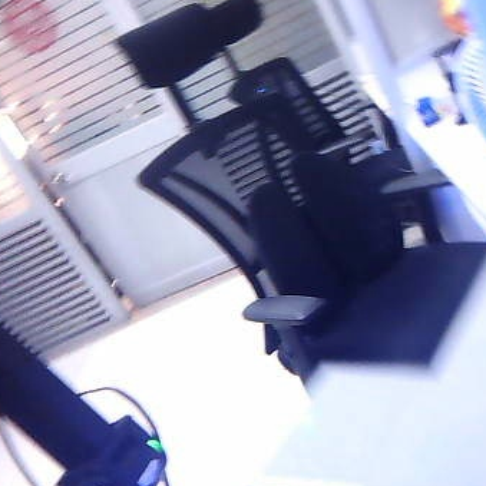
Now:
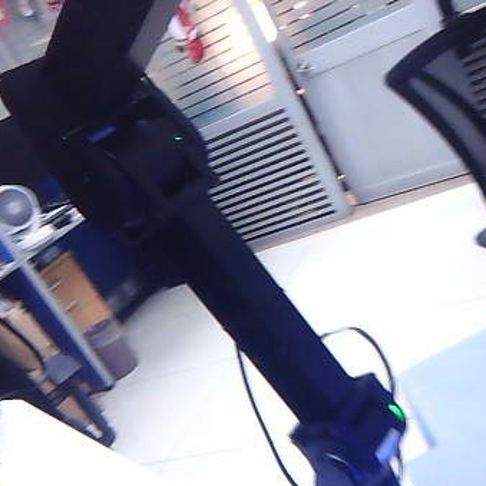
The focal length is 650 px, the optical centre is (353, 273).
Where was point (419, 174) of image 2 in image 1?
[191, 271]
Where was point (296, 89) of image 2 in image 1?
[52, 201]
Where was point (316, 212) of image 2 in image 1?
[91, 321]
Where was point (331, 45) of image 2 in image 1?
[87, 154]
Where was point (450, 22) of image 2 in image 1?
[195, 127]
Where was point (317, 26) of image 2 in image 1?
[70, 137]
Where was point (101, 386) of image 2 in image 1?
out of view
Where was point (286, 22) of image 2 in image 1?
[35, 135]
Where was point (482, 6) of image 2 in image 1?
[223, 112]
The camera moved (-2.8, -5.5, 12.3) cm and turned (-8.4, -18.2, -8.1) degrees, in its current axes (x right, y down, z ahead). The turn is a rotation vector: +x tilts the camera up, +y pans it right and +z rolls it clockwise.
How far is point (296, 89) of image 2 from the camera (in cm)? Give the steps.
Match in image 1: (52, 201)
Lens distortion: small
With the camera's turn undone = (52, 201) rotated by (8.4, 18.2, 8.1) degrees = (290, 87)
Parallax in x = 290 - 296 = -6 px, too small to triangulate
Estimated depth ≈ 354.4 cm
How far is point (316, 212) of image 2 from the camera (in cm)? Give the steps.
Match in image 1: (91, 321)
Lens distortion: small
With the camera's turn undone = (91, 321) rotated by (8.4, 18.2, 8.1) degrees = (312, 204)
Parallax in y = 204 - 212 = -8 px, too small to triangulate
Estimated depth ≈ 386.5 cm
